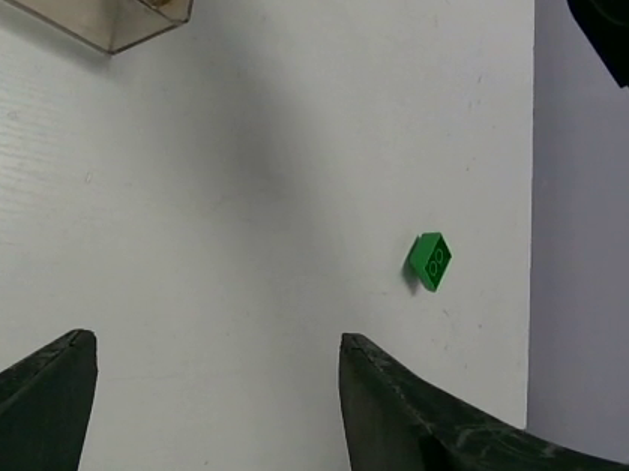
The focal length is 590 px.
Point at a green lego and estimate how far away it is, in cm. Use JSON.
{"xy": [430, 257], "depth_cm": 53.8}
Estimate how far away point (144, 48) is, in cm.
34.5
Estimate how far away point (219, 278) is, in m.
0.387
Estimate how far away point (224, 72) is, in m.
0.390
